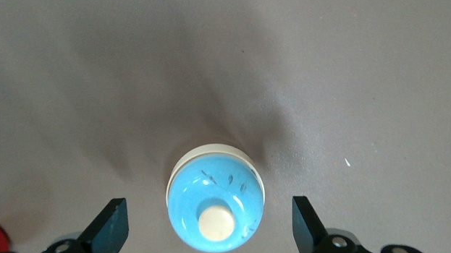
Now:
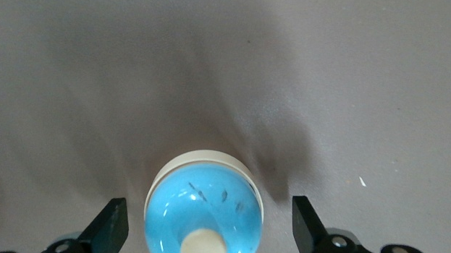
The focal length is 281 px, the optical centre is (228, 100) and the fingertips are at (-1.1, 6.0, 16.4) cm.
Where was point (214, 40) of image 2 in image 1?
[213, 50]
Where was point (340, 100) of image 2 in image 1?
[323, 94]
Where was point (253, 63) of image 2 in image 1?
[247, 69]
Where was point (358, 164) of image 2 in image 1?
[343, 147]
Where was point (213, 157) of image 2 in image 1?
[219, 149]
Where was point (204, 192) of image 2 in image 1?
[214, 177]
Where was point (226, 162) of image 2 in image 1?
[231, 152]
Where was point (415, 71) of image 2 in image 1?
[385, 66]
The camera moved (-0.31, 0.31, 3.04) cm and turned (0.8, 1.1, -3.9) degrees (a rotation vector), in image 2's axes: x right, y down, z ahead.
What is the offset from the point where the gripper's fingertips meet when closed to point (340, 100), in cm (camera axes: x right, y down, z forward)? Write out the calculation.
In image 1: (323, 94)
Lens distortion: small
Without the rotation = (323, 94) rotated by (-0.8, -1.1, 3.9) degrees = (317, 104)
Parallax in x = 317 − 340 = -23 px
Pixels from centre = 317 − 228 = 89 px
Depth = (focal length × move right − pixels from centre × move ahead) / parallax = (281 × (-0.31) − 89 × 3.04) / (-23) = (-87.11 − 270.56) / (-23) = -357.67 / (-23) = 15.6 cm
Right of the camera = (x − centre x) × depth / focal length = (340 − 228) × 15.6 / 281 = 6.2 cm
Down from the camera = (y − centre y) × depth / focal length = (100 − 100) × 15.6 / 281 = 0.0 cm
From the fingertips = (right, down, depth) − fingertips = (6.2, 0.0, 15.6) − (-1.1, 6.0, 16.4) = (7.3, -6.0, -0.8) cm
Between the fingers? no
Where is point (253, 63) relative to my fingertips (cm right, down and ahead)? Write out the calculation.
In image 1: (247, 69)
Lens distortion: small
Without the rotation = (247, 69) rotated by (-0.8, -1.1, 3.9) degrees = (243, 74)
Parallax in y = 74 − 63 = 11 px
Pixels from centre = 74 − 100 = -26 px
Depth = (focal length × move down − pixels from centre × move ahead) / parallax = (281 × 0.31 − (-26) × 3.04) / 11 = (87.11 − (-79.04)) / 11 = 166.15 / 11 = 15.1 cm
Right of the camera = (x − centre x) × depth / focal length = (253 − 228) × 15.1 / 281 = 1.3 cm
Down from the camera = (y − centre y) × depth / focal length = (63 − 100) × 15.1 / 281 = -2.0 cm
From the fingertips = (right, down, depth) − fingertips = (1.3, -2.0, 15.1) − (-1.1, 6.0, 16.4) = (2.4, -8.0, -1.3) cm
Between the fingers? no
